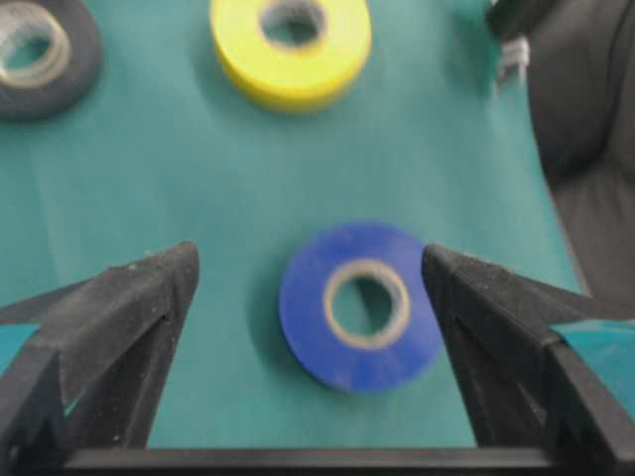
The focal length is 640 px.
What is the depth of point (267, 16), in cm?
31.5
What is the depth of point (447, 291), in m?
0.149
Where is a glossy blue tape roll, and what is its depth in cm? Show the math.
Position in the image: (351, 362)
Opposite edges: (340, 228), (374, 390)
Size in the image = √((374 - 340)² + (390 - 228)²) = 166 px
Physical size ≈ 7.0 cm
Distance from the camera = focal length × physical size / size in the image = 640 × 7.0 / 166 = 27.0 cm
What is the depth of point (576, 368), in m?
0.092
